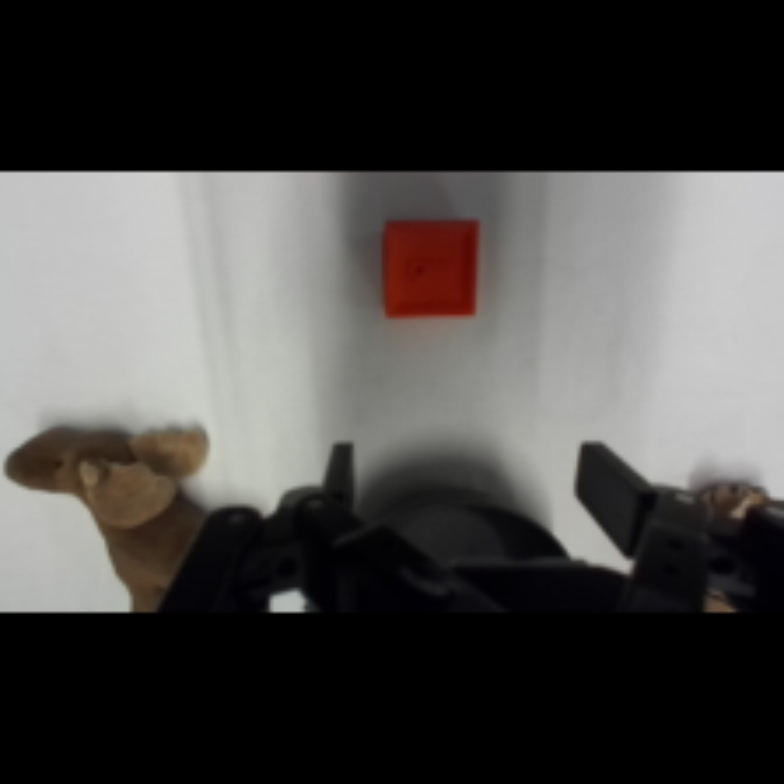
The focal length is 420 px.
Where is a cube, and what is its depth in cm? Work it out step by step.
Location: (432, 267)
Edges: (430, 222), (430, 316)
Apparent span = 316 − 222 = 94 px
Actual span ≈ 5.5 cm
Depth = focal length × actual span / apparent span = 420 × 5.5 / 94 = 24.6 cm
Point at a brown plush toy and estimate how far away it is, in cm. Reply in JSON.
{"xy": [124, 491], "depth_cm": 28.4}
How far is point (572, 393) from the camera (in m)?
0.33
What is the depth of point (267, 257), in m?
0.30
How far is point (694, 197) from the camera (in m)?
0.29
